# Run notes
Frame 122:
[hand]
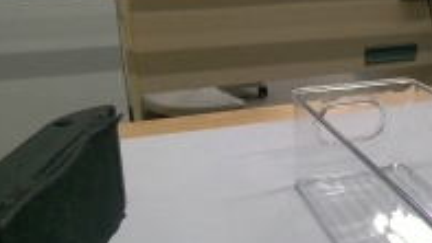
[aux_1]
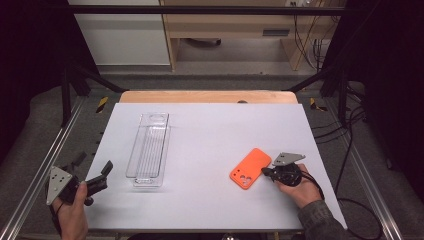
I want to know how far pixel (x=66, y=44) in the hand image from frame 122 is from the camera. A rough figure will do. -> approximately 142cm
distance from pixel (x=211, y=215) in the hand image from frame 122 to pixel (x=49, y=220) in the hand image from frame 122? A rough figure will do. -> approximately 26cm
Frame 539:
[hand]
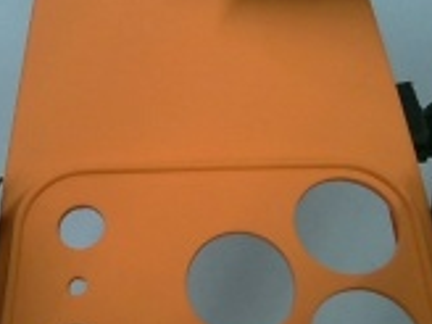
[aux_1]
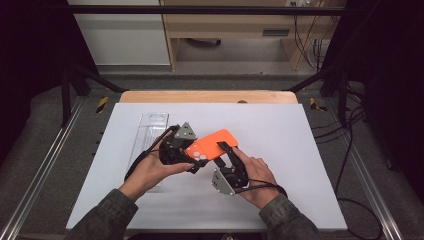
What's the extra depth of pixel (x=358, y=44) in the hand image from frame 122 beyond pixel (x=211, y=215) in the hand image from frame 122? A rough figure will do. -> approximately 129cm
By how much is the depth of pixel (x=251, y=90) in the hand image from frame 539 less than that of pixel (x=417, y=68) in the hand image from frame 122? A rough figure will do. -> 168cm
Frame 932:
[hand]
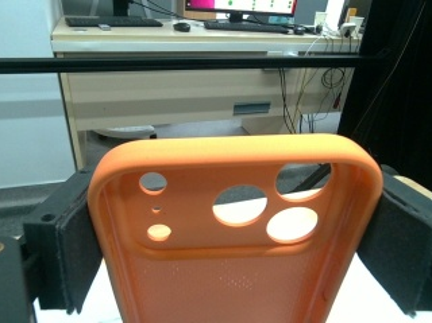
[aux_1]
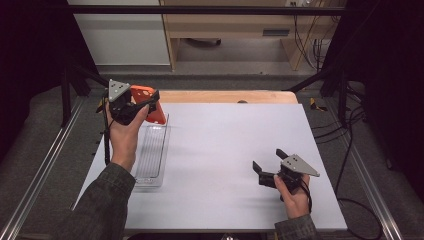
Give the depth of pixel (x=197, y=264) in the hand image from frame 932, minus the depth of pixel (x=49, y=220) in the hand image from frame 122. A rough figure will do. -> 2cm
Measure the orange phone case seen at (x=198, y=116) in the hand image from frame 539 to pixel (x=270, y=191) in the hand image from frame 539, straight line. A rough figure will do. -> approximately 2cm
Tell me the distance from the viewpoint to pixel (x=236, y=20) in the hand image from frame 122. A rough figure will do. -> approximately 151cm
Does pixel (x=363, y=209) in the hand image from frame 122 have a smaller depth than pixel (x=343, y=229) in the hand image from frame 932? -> no
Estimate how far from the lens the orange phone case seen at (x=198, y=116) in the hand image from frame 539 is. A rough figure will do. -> approximately 10cm
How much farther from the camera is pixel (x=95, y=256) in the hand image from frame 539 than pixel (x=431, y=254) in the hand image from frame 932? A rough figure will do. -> 2cm
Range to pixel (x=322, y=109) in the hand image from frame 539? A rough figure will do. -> approximately 11cm
